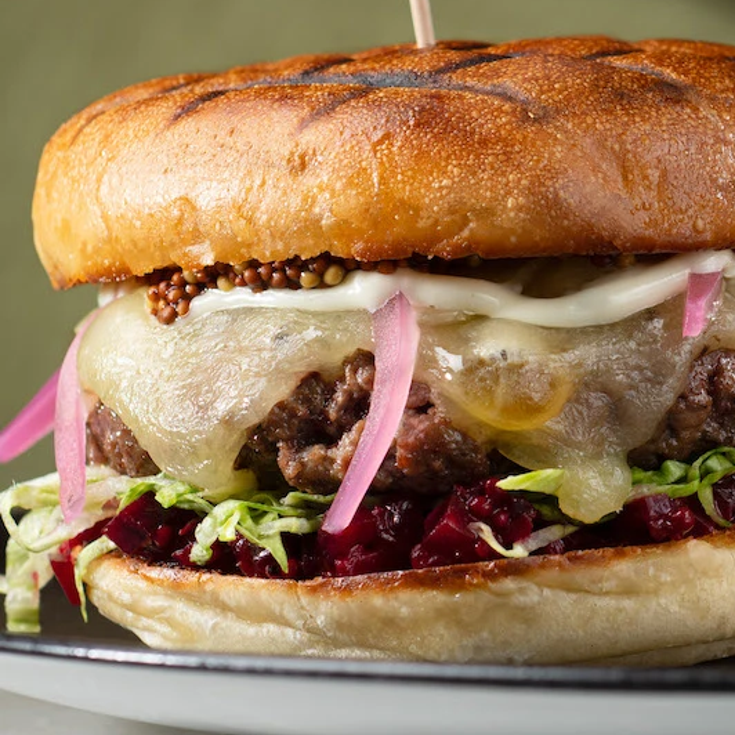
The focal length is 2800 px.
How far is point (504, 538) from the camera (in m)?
0.372
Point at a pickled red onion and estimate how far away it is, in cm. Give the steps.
Location: (380, 406)
Edge pixels: (336, 533), (405, 296)
Apparent size = √((405 - 336)² + (533 - 296)²) = 247 px
Actual size ≈ 3.3 cm
Distance = focal length × actual size / apparent size = 2800 × 3.3 / 247 = 37.4 cm
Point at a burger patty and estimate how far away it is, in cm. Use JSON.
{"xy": [452, 457], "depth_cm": 37.4}
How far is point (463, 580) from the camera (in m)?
0.369
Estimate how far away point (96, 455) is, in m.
0.416
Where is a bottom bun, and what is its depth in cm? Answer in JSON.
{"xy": [531, 597], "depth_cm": 37.1}
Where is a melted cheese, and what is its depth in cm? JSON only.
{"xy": [471, 358], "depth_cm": 37.1}
